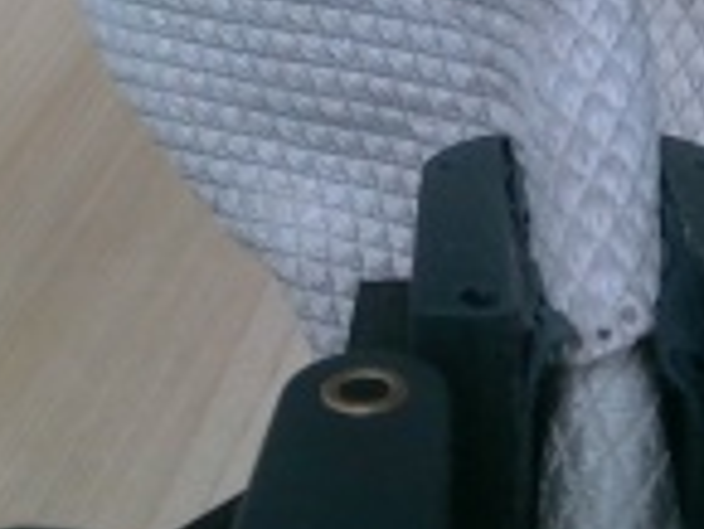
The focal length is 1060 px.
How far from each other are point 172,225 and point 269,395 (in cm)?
5.1

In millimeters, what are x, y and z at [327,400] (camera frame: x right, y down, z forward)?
(-1, 9, 72)

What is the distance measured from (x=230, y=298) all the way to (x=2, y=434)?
0.060m

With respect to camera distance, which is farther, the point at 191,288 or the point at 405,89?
the point at 191,288

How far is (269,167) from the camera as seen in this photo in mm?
133

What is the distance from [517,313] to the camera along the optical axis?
0.253 ft

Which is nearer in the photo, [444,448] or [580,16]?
[444,448]

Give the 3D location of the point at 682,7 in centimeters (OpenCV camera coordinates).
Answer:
(3.7, -2.9, 11.2)

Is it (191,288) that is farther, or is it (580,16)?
(191,288)

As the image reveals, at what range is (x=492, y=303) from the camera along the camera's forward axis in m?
0.080

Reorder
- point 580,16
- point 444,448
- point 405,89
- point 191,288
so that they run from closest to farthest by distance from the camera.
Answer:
point 444,448 < point 580,16 < point 405,89 < point 191,288

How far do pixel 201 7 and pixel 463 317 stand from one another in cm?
6.8

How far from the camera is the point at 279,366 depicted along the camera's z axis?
0.818 feet

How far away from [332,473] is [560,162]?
0.136 feet

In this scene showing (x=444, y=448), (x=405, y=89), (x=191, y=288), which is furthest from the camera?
(x=191, y=288)

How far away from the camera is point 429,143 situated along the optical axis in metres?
0.121

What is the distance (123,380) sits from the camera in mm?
256

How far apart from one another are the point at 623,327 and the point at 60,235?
0.684 feet

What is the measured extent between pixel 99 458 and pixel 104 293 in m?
0.039

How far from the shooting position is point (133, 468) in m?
0.249

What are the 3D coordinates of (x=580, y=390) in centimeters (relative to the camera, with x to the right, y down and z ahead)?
(1.9, 1.0, 8.7)

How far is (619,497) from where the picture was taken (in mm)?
84

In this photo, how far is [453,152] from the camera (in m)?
0.108
